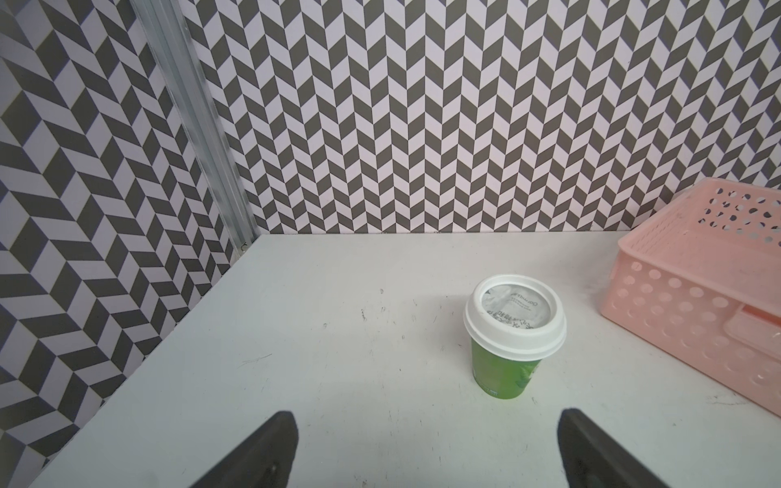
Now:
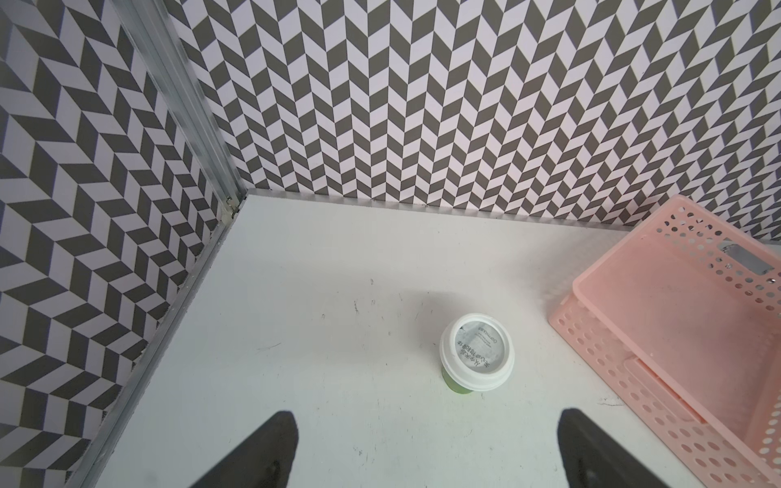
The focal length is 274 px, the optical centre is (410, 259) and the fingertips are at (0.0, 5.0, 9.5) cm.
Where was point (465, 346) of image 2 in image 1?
[496, 313]
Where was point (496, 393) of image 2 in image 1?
[553, 393]
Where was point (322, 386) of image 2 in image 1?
[316, 399]
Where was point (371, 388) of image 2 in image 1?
[381, 397]
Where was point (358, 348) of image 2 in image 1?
[365, 354]
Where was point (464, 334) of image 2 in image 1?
[493, 302]
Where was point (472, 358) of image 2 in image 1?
[509, 322]
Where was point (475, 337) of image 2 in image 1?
[508, 303]
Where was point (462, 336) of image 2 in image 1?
[490, 304]
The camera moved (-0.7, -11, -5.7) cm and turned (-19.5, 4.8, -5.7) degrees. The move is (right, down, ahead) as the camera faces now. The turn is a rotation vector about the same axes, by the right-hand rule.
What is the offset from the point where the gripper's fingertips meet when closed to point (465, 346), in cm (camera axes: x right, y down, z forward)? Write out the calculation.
In image 1: (496, 313)
Lens distortion: small
Corrected for the turn = (496, 313) rotated by (19.5, -4.8, 5.7) degrees = (469, 226)
Parallax in y = 226 - 346 = -120 px
Pixels from centre = 226 - 259 = -33 px
Depth = (focal length * move down - pixels from centre * move ahead) / parallax = (274 * (-11) - (-33) * (-5.7)) / (-120) = (-3014 - 188.1) / (-120) = -3202.1 / (-120) = 26.7 cm
Right of the camera ~ 5.2 cm
Down from the camera ~ 8.0 cm
From the fingertips = (right, down, depth) - fingertips = (5.2, 8.0, 26.7) - (0.0, 5.0, 9.5) = (5.2, 3.0, 17.2) cm
Is that point where the fingertips would close? no
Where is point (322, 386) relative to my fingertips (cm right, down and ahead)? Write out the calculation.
In image 1: (316, 399)
Lens distortion: small
Corrected for the turn = (316, 399) rotated by (19.5, -4.8, 5.7) degrees = (292, 288)
Parallax in y = 288 - 386 = -98 px
Pixels from centre = 288 - 259 = 29 px
Depth = (focal length * move down - pixels from centre * move ahead) / parallax = (274 * (-11) - 29 * (-5.7)) / (-98) = (-3014 - (-165.3)) / (-98) = -2848.7 / (-98) = 29.1 cm
Right of the camera ~ -9.5 cm
Down from the camera ~ 12.7 cm
From the fingertips = (right, down, depth) - fingertips = (-9.5, 12.7, 29.1) - (0.0, 5.0, 9.5) = (-9.5, 7.7, 19.6) cm
Is that point where the fingertips would close? no
